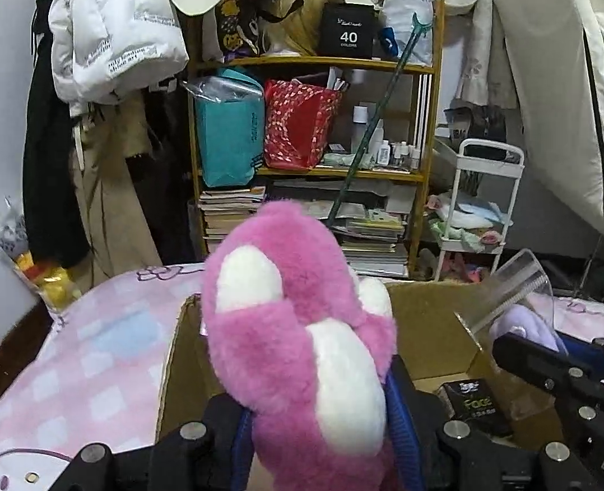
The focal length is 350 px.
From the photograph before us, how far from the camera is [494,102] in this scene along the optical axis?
979 millimetres

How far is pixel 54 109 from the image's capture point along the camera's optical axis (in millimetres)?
681

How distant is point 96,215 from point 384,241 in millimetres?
892

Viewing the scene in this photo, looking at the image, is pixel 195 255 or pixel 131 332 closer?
pixel 131 332

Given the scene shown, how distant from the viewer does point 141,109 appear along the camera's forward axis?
0.888 meters

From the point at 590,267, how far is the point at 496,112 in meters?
0.691

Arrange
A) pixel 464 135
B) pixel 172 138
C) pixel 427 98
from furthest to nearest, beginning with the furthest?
1. pixel 172 138
2. pixel 427 98
3. pixel 464 135

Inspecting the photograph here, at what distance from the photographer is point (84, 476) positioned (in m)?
0.052

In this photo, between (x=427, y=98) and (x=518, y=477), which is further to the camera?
(x=427, y=98)

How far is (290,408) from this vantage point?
0.078 m

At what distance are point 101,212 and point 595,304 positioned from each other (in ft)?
3.935

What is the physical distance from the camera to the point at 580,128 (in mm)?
577

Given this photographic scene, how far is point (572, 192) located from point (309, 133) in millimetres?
733

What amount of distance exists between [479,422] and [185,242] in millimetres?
1043

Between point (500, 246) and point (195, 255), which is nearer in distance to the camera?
point (500, 246)

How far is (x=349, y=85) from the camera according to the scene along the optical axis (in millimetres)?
1037

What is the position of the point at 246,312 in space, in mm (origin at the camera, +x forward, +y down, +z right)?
(81, 16, -13)

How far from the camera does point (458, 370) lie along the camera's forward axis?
0.924 feet

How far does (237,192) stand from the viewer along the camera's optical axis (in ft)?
3.244

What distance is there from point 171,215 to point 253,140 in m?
0.380

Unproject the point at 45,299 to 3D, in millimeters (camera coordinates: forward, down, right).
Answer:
(864, 146, -819)

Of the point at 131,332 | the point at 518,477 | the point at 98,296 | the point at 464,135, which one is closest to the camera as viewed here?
the point at 518,477

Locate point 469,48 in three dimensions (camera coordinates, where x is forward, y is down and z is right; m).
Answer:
(0.932, -0.682, 0.545)
